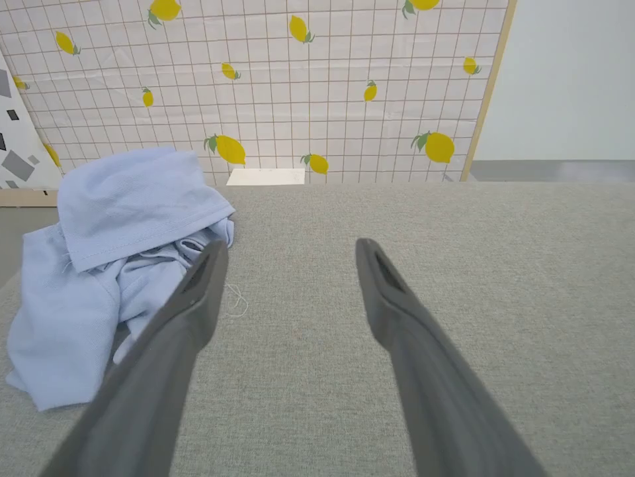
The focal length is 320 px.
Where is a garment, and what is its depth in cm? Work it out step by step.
Location: (109, 259)
Edge pixels: (12, 361), (196, 157)
Size in pixels = √((196 - 12)² + (361 - 157)²) = 275 px
Physical size ≈ 21.6 cm
Distance from the camera = focal length × physical size / size in pixels = 320 × 21.6 / 275 = 25.1 cm
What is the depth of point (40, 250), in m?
0.246
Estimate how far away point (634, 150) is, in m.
1.021
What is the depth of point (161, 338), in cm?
7.0
